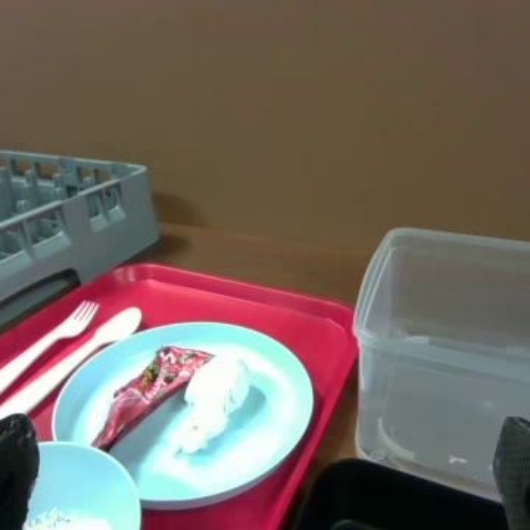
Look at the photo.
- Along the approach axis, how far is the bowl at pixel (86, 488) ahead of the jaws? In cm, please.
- Approximately 12.1 cm.
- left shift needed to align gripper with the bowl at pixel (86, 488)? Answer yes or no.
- Yes.
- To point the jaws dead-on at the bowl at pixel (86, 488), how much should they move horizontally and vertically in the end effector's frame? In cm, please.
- 10.4 cm left, 15.9 cm down.
